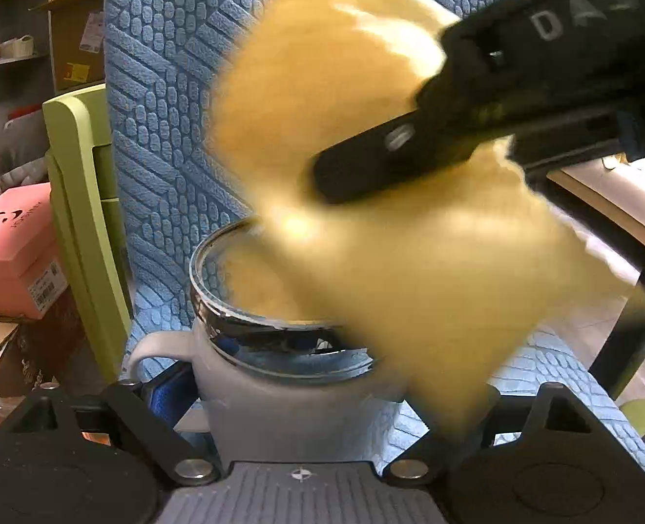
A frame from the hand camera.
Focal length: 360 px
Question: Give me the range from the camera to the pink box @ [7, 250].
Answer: approximately 425 mm

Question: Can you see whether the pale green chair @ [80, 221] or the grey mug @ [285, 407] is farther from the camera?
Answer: the pale green chair

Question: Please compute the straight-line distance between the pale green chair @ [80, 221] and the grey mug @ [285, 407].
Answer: approximately 410 mm

